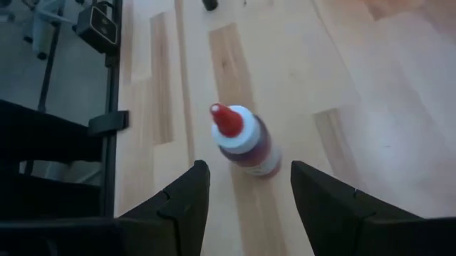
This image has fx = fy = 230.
EE-frame delta to the red-capped bottle at 244,141: 0.002 m left, then 0.000 m up, then 0.032 m forward
